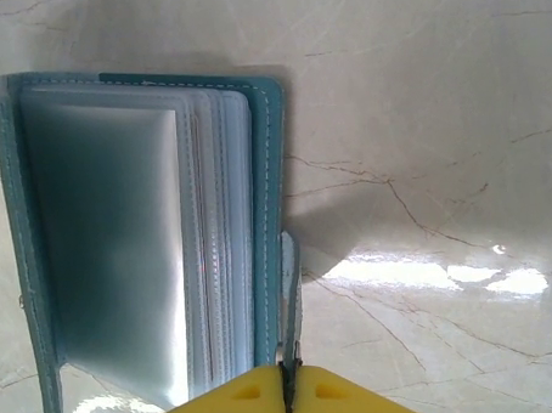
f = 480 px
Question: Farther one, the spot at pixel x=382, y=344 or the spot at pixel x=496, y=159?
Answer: the spot at pixel x=382, y=344

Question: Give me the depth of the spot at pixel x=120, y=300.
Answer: 14.2 centimeters

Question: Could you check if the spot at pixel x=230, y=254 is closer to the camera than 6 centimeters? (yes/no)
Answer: no

